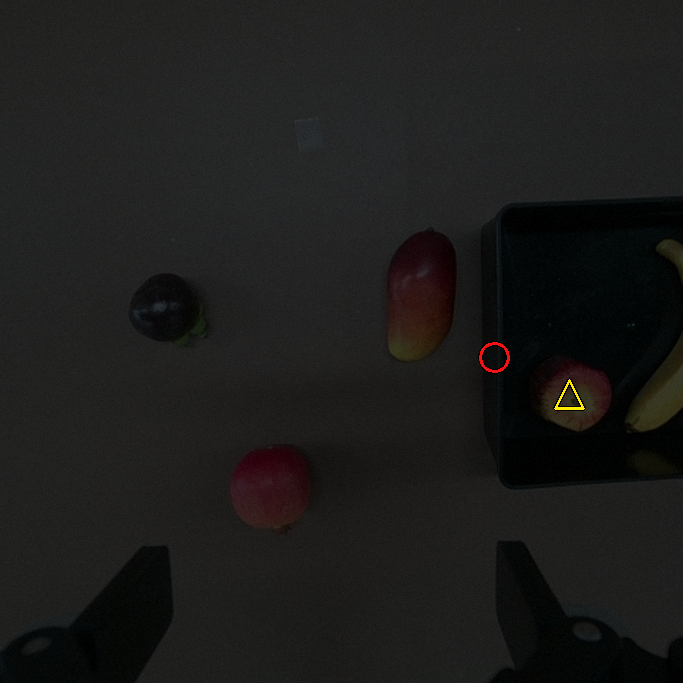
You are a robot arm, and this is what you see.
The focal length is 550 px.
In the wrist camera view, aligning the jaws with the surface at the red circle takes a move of 11.6 cm right and 2.6 cm up.
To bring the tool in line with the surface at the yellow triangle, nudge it right.
